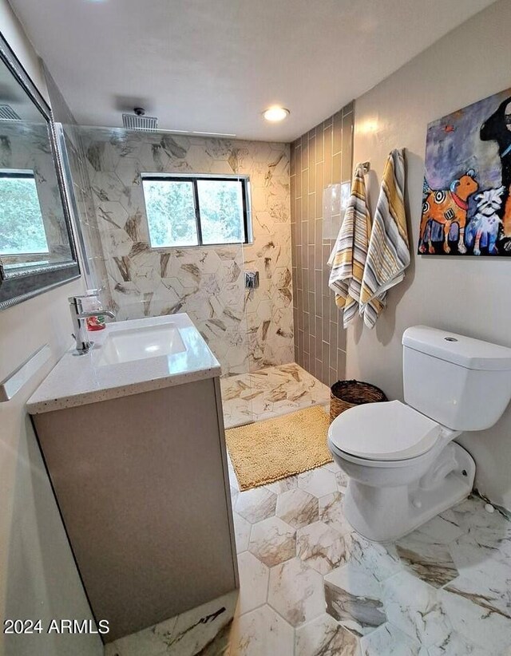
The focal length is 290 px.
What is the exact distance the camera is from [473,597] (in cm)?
106

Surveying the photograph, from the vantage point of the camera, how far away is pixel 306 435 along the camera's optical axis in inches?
78.9

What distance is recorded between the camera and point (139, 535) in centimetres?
93

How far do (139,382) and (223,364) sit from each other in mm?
1971

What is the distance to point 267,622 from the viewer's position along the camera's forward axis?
1.02 m

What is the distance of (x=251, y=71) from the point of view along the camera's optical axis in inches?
57.3

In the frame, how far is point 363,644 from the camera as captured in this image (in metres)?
0.95

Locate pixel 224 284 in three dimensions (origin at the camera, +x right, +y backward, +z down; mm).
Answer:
(-281, -2611, -398)

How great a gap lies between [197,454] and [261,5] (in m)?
1.63

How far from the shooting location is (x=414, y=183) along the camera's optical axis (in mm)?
1522

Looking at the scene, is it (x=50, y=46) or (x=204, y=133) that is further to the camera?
(x=204, y=133)

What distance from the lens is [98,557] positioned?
2.97 ft

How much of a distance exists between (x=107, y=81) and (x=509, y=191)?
196 centimetres

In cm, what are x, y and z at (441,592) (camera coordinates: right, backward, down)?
(70, -108, 100)

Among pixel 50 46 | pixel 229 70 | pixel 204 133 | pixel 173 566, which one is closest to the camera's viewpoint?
pixel 173 566

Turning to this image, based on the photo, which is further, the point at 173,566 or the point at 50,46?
the point at 50,46

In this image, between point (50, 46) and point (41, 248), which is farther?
point (50, 46)

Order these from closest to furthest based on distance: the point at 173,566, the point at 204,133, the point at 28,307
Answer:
the point at 28,307
the point at 173,566
the point at 204,133

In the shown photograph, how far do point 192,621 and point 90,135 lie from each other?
9.11 ft

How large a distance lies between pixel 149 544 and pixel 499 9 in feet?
7.63

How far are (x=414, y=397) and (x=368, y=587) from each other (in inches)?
32.5

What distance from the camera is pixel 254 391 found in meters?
2.63

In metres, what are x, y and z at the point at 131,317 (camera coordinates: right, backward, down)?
(-1.00, -2.30, -0.09)
